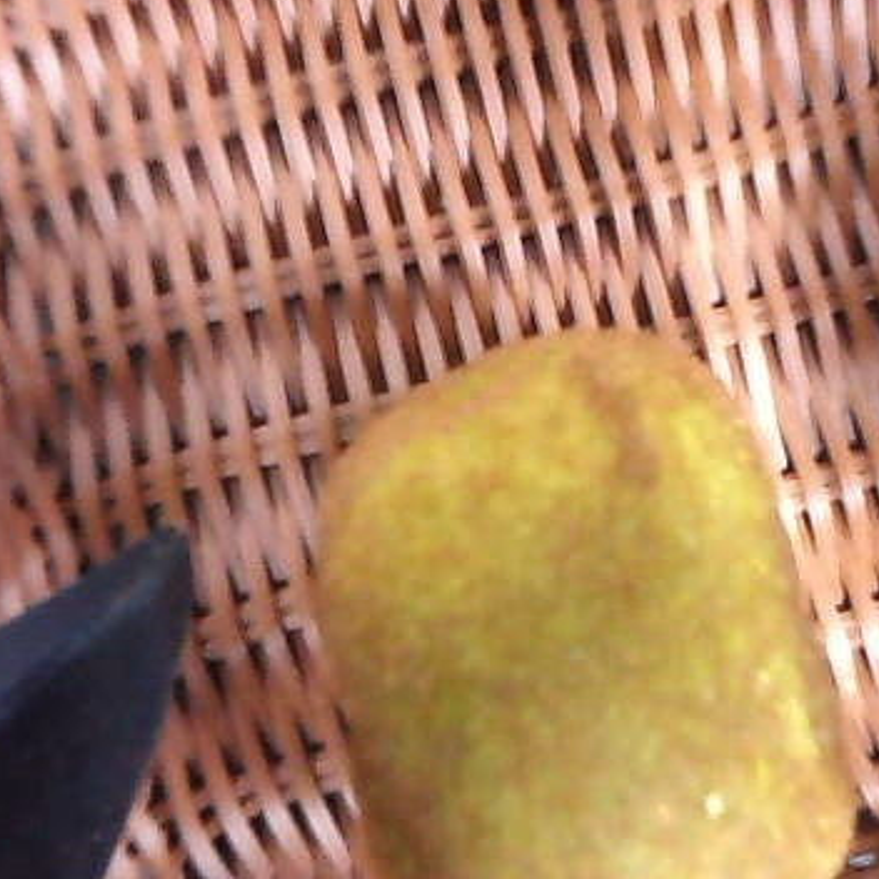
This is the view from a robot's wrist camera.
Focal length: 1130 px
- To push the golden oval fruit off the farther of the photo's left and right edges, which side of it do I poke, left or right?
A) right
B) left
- A) right
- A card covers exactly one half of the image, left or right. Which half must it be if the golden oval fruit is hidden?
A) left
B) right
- B) right
